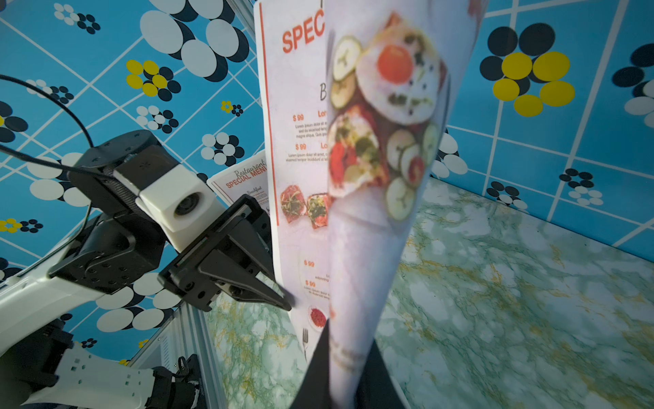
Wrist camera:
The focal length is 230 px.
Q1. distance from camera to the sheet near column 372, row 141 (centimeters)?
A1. 5.0 centimeters

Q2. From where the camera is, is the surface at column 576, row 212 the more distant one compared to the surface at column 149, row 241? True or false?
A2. true

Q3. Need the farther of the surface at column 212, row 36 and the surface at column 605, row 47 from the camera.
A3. the surface at column 212, row 36

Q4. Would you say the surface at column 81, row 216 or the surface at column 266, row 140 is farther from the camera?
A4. the surface at column 81, row 216

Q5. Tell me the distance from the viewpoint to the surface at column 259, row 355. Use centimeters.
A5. 54.7 centimeters

